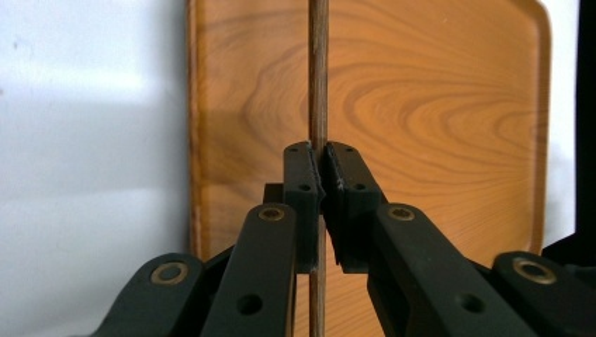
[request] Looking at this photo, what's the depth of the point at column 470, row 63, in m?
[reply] 0.234 m
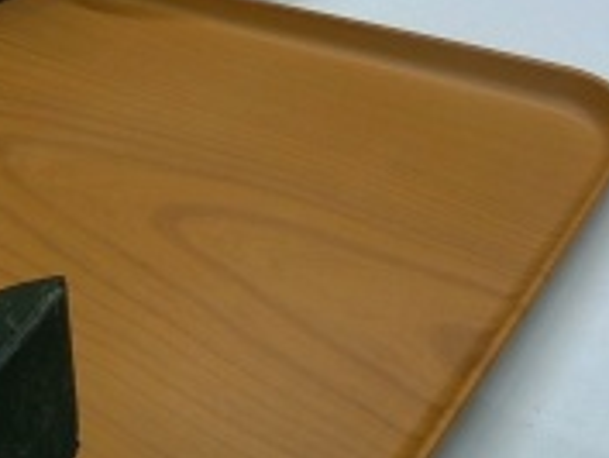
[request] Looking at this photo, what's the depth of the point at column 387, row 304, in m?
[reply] 0.201 m
